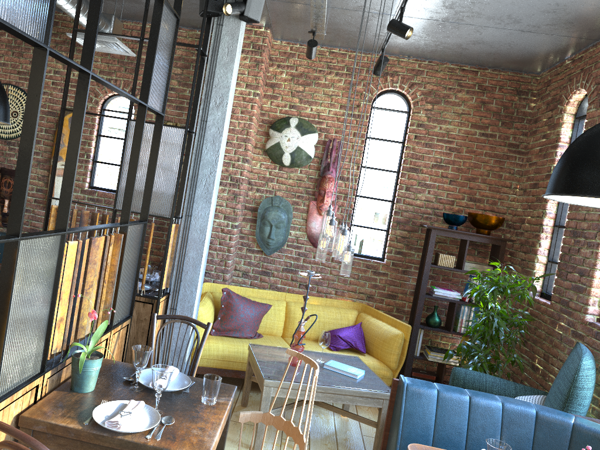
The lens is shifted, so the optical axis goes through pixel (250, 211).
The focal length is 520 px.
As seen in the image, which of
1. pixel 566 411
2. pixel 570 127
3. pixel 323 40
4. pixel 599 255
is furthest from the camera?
pixel 323 40

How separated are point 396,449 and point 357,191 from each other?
3.06 m

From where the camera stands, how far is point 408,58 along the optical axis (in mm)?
5237

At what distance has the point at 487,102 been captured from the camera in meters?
5.16

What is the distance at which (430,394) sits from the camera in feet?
9.18

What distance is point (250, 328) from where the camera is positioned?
4.69 metres

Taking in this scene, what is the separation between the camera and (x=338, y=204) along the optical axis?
5.35 m

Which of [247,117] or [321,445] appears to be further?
[247,117]

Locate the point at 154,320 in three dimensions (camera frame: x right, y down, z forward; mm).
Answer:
(-566, 645, 3054)

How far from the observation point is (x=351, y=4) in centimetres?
415

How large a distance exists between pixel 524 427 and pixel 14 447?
97.7 inches

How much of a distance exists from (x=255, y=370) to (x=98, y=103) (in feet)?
11.3

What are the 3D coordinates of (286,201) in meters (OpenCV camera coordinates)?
(0.37, -0.10, 5.33)

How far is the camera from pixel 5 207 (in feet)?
18.6

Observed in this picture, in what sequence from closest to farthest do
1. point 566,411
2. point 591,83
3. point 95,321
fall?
point 95,321 → point 566,411 → point 591,83

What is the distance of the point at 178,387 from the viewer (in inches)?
97.9

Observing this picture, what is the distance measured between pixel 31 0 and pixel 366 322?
421 cm

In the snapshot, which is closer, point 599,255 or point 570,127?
point 599,255

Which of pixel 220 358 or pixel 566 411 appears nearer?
pixel 566 411

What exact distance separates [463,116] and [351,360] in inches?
107

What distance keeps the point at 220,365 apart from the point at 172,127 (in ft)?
6.66

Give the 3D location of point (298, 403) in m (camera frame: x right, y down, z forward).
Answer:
(0.35, 1.39, 3.75)

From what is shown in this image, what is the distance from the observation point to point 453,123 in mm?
5200
